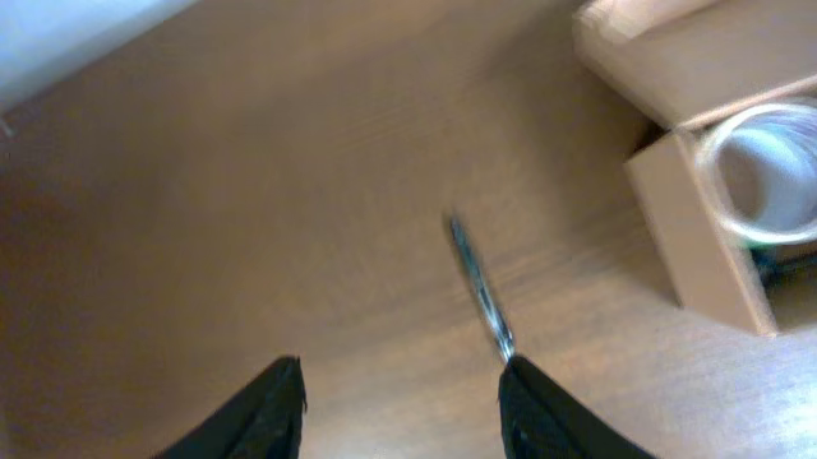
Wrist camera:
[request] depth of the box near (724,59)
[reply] Estimated at 27.5 cm.
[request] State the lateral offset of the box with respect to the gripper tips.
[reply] For the box: 21.1 cm right.
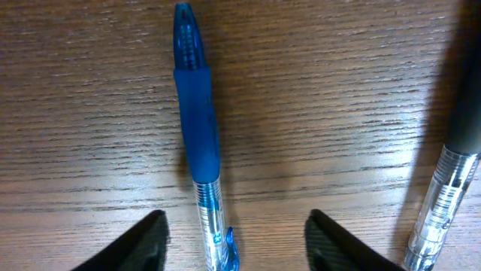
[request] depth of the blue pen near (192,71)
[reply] Estimated at 7.3 cm.
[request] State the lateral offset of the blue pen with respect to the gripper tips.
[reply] For the blue pen: 1.4 cm left.
